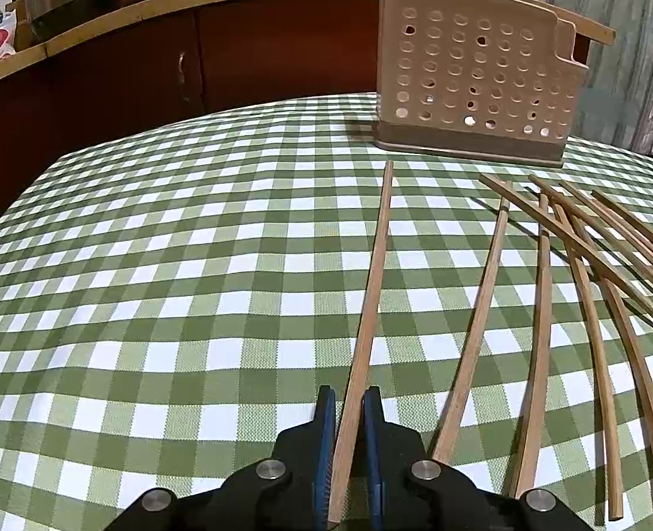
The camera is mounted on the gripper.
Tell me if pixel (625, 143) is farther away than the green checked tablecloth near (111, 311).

yes

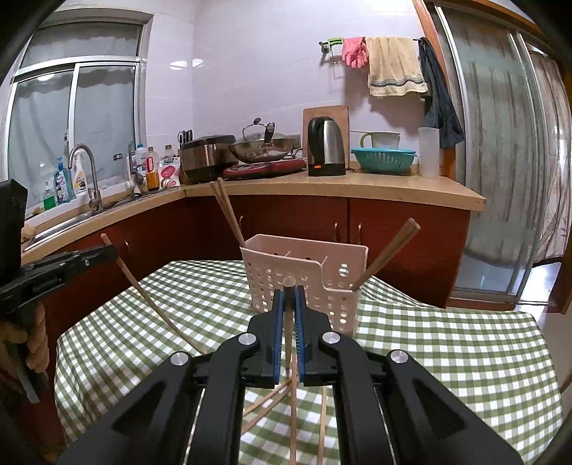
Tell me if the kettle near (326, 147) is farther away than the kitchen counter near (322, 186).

yes

